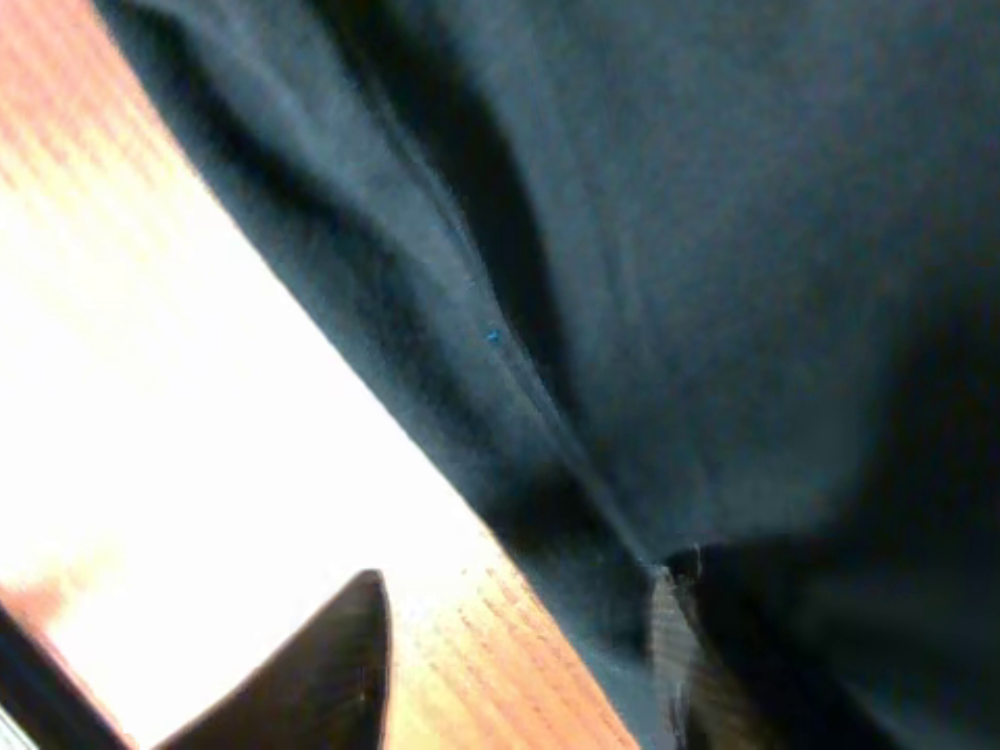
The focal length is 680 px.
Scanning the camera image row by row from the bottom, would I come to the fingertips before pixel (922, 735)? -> No
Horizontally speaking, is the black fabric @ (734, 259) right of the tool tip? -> Yes
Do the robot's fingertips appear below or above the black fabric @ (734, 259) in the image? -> Below
